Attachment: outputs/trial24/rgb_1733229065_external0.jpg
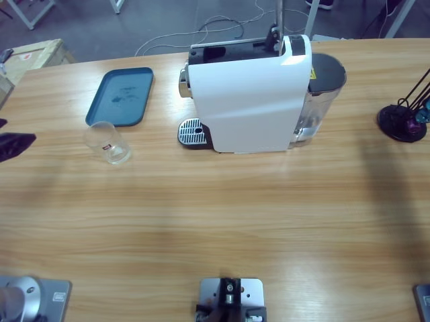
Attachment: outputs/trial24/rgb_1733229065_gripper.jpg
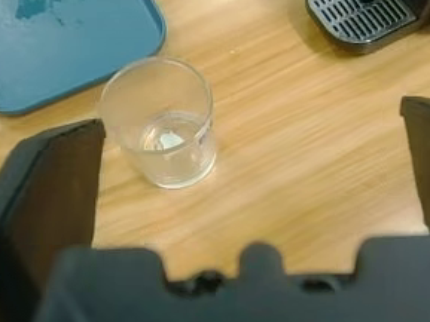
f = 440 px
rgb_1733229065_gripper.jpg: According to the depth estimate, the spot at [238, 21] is 16 in from the camera.
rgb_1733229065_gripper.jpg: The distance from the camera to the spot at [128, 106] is 14 in.
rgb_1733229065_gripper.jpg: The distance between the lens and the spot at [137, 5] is 16 in.
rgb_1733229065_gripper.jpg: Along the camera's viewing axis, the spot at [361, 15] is 15 in out.
